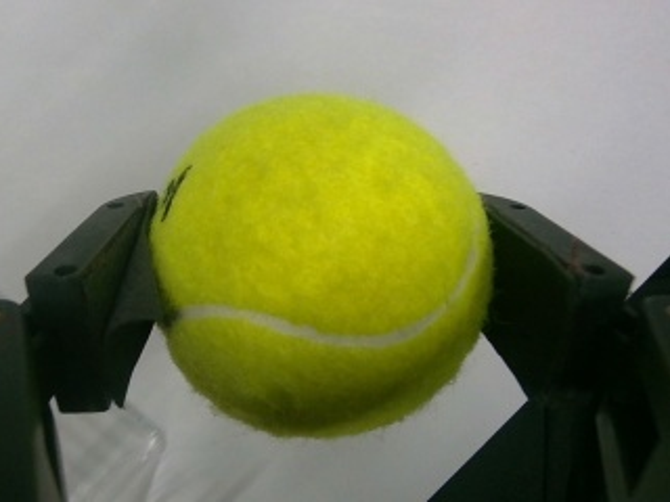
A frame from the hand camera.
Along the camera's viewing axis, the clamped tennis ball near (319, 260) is 66 millimetres out.
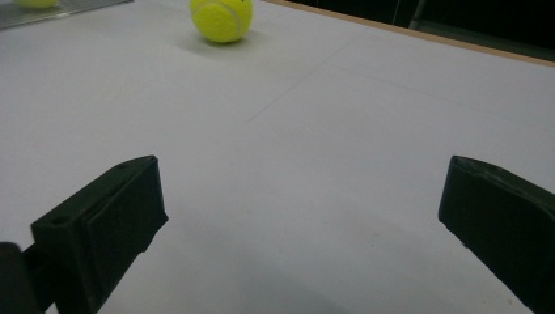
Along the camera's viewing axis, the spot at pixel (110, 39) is 314 millimetres out.
